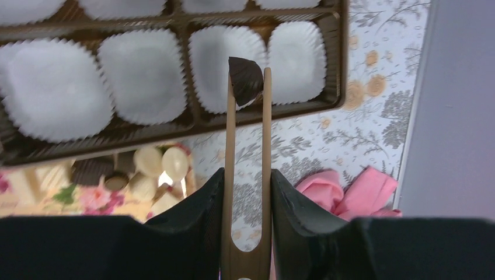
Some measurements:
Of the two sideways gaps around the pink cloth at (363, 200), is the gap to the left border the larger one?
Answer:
yes
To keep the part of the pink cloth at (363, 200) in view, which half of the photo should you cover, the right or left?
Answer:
left
